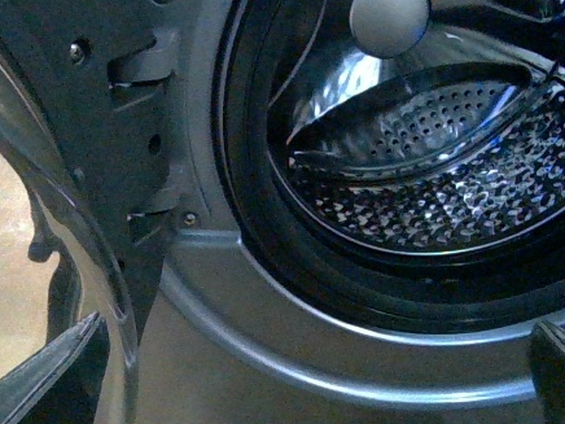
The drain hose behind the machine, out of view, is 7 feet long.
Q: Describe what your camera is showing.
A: It is a close view of an open front-loading machine with a shiny perforated metal interior, a dark rubber seal and a grey front, with dark gripper fingertips at the lower corners.
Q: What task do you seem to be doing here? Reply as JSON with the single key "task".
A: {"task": "reaching toward the open washing machine, probably to load or unload it"}
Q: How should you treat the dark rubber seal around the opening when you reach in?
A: Move through the middle of the opening and avoid snagging or pulling on the seal, as it could tear.
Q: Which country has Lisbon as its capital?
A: Lisbon is the capital of Portugal.
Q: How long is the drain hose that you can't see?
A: The drain hose is 7 feet long.
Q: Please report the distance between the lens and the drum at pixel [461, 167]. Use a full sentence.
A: Measured from the camera, the drum at pixel [461, 167] is 27.2 inches away.
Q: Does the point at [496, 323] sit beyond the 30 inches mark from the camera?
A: no
